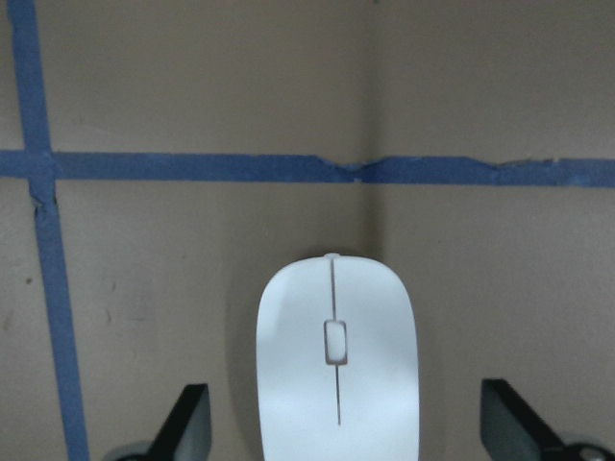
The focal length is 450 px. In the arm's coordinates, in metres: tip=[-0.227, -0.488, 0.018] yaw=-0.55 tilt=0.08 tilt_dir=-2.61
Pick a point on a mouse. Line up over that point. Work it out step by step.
Mouse: pixel (336, 360)
Where the gripper would land: (342, 391)
Offset right in the image ≈ -0.002 m
Offset up in the image ≈ 0.013 m
Image right, in the arm's axes = (cos(yaw), sin(yaw)) = (cos(-0.55), sin(-0.55)) = (0.853, -0.523)
Image up, in the arm's axes = (-sin(yaw), cos(yaw)) = (0.523, 0.853)
Move = offset right * image right + offset up * image up = -0.002 * (0.853, -0.523) + 0.013 * (0.523, 0.853) = (0.005, 0.012) m
New position = tip + move = (-0.227, -0.488) + (0.005, 0.012) = (-0.222, -0.476) m
Distance to move = sqrt(0.005^2 + 0.012^2) = 0.013 m
Lined up to begin with (within 0.02 m)? 0.013 < 0.02, so yes
